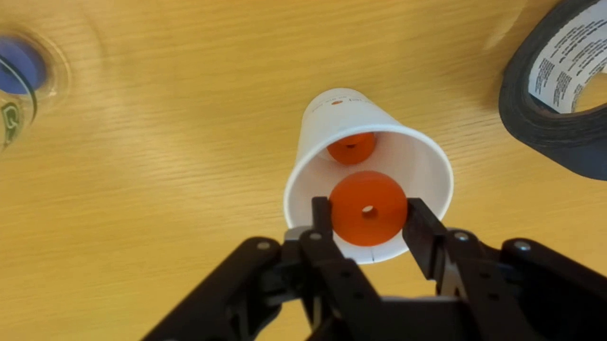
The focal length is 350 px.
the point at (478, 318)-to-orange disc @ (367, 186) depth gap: 7.5 cm
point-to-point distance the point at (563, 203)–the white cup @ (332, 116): 27.9 cm
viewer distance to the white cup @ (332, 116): 18.6 cm
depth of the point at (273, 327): 40.2 cm
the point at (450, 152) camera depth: 29.6 cm
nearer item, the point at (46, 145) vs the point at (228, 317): the point at (228, 317)
